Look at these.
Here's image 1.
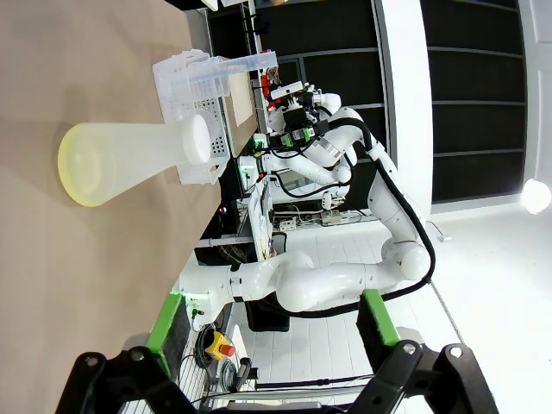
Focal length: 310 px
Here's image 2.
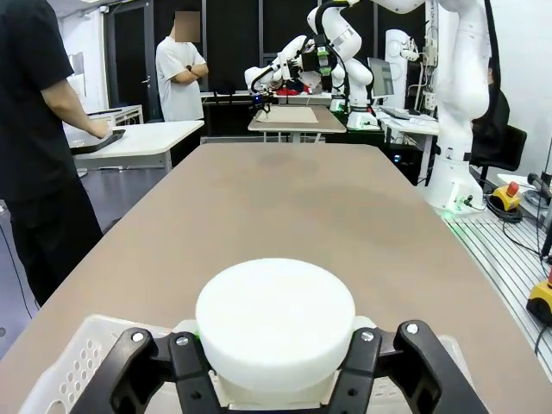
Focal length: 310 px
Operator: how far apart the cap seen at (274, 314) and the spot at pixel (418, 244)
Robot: around 0.42 meters
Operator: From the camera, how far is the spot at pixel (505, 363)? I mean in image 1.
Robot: around 2.12 meters
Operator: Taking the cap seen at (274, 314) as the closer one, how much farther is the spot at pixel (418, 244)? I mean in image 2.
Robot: around 0.35 meters
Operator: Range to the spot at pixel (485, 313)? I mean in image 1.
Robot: around 2.71 meters
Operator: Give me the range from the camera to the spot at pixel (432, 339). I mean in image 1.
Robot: around 2.60 meters
